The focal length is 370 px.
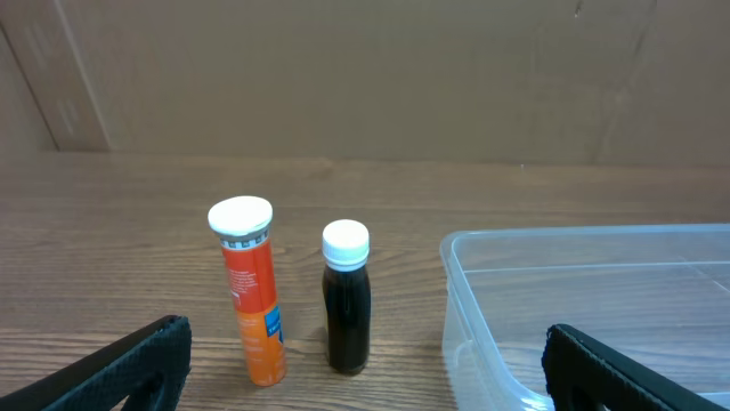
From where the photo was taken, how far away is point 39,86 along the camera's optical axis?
22.54 inches

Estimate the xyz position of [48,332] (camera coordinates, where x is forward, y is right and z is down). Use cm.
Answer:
(29.9, -26.0, 10.3)

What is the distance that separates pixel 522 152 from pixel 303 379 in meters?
0.504

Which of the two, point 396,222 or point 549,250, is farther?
point 396,222

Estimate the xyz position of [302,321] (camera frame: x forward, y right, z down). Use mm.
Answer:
(317, -55, 98)

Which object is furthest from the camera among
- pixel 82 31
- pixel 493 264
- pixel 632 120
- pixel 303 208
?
pixel 632 120

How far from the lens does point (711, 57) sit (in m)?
0.525

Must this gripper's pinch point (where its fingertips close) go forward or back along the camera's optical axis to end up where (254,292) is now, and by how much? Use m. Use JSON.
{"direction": "forward", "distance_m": 0.124}

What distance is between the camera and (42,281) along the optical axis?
1.151 feet

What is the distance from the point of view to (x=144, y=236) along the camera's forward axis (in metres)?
0.417

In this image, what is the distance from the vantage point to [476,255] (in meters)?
0.267

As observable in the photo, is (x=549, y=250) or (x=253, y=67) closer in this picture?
(x=549, y=250)

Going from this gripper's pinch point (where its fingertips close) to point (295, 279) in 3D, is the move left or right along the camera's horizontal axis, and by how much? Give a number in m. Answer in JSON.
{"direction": "left", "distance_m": 0.069}

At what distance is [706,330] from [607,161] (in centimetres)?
36.7

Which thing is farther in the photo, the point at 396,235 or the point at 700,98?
the point at 700,98

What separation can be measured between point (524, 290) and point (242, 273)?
0.219m

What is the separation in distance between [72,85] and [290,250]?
474 millimetres

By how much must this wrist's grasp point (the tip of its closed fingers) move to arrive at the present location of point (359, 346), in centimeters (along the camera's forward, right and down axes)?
(16.6, -0.4, 6.5)

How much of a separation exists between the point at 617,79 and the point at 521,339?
452 millimetres

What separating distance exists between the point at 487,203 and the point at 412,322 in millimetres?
243

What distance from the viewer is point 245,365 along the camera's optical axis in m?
0.277

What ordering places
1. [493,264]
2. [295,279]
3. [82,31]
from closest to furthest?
[493,264] < [295,279] < [82,31]

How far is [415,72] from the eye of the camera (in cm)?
54.5

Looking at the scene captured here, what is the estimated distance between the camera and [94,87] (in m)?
0.569

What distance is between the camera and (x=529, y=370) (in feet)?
0.917

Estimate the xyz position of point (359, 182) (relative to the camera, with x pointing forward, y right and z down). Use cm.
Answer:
(54.8, -1.1, -3.6)

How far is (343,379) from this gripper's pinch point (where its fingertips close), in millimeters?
198
